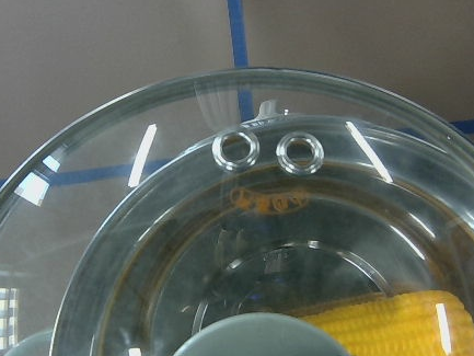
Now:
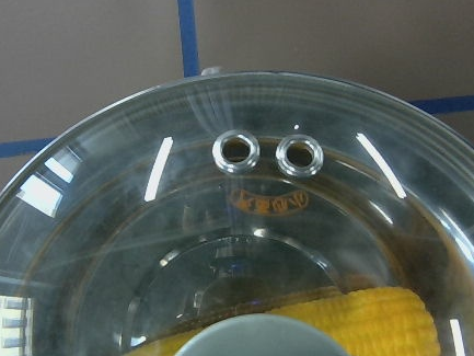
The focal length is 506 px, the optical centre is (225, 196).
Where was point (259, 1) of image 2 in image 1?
[306, 38]
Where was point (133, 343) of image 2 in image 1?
hidden
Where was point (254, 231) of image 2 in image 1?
[308, 242]
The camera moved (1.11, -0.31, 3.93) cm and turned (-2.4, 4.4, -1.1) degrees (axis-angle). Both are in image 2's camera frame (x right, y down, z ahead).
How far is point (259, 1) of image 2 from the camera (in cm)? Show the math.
Match in image 1: (306, 38)
Lens distortion: small
Without the rotation = (306, 38) rotated by (2.4, -4.4, 1.1) degrees = (271, 17)
Shift in y = 17 − 1 = 16 px
Pixels from centre = 17 − 196 = -179 px
Depth = (focal length × move down − pixels from centre × move ahead) / shift = (506 × (-0.31) − (-179) × 3.93) / 16 = (-156.86 − (-703.47)) / 16 = 546.61 / 16 = 34.2 cm
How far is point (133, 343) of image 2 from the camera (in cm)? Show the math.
Match in image 1: hidden, so can't triangulate
Depth ≈ 26.9 cm
